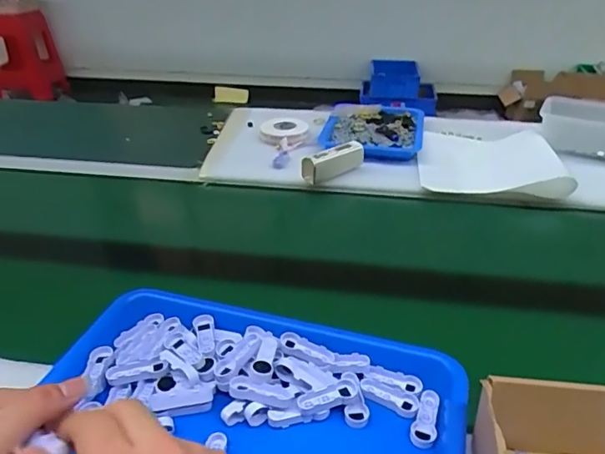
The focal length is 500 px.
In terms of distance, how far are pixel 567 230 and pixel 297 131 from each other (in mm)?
468

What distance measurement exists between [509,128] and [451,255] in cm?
29.0

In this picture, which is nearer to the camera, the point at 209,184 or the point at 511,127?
the point at 209,184

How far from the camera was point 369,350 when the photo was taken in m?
0.448

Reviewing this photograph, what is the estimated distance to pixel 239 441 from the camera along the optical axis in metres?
0.395

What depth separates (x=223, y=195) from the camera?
82.4cm

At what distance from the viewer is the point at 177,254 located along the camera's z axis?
25.30 inches

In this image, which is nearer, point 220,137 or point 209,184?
point 209,184

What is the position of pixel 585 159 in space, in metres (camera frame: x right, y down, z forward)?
(0.480, -0.114, 0.848)

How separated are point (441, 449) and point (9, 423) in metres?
0.296

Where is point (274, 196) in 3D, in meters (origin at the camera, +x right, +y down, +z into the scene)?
(-0.044, -0.048, 0.793)

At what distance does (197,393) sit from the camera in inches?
15.95

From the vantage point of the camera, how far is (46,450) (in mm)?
280

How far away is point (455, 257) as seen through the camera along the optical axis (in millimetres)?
789

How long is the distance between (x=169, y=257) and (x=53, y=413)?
351 mm

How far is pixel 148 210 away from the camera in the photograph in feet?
2.958

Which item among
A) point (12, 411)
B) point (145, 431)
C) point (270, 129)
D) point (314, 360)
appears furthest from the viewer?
point (270, 129)

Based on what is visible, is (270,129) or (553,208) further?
(270,129)

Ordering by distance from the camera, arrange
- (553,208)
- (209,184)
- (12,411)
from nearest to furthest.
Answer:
(12,411)
(553,208)
(209,184)

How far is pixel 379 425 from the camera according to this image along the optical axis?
0.400 metres

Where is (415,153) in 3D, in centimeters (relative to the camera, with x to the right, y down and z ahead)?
(18.7, -12.0, 82.1)

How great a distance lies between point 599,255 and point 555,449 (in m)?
0.475

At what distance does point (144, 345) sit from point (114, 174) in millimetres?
505
